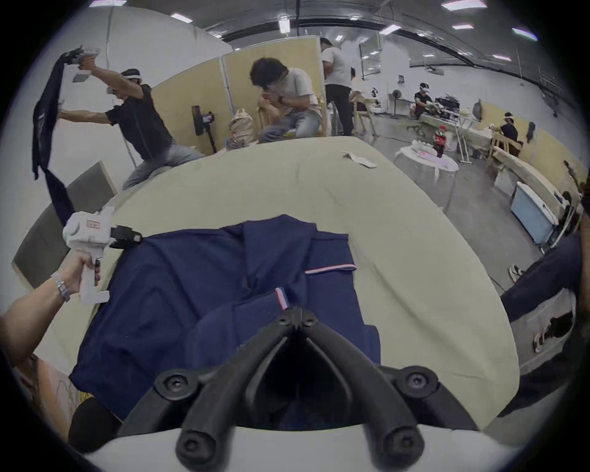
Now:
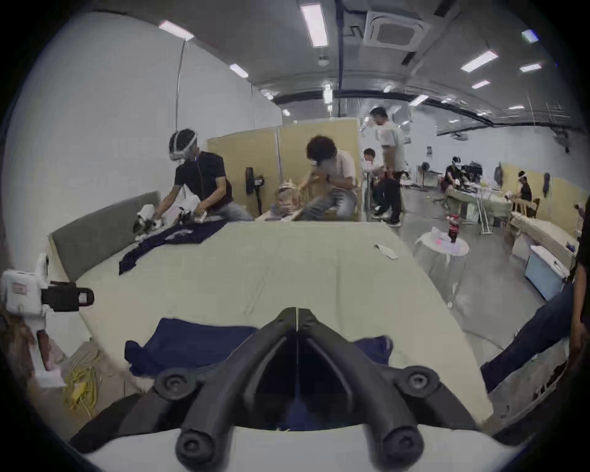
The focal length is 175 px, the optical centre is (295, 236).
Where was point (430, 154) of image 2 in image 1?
[402, 83]
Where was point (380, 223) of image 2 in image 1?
[350, 137]
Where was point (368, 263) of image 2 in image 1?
[338, 173]
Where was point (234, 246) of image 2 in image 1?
[173, 187]
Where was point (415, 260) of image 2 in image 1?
[399, 170]
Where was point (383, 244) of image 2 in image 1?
[355, 154]
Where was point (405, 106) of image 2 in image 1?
[374, 35]
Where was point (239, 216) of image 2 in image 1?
[188, 156]
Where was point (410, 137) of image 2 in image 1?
[380, 67]
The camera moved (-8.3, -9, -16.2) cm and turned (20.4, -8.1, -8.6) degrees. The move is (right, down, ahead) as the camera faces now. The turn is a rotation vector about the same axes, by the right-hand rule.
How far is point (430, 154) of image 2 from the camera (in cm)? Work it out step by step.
Match in image 1: (402, 83)
Lens distortion: too large to triangulate
Depth by eye: about 552.4 cm
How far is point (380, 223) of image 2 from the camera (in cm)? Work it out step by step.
Match in image 1: (350, 137)
Lens distortion: too large to triangulate
Depth by eye: about 109.0 cm
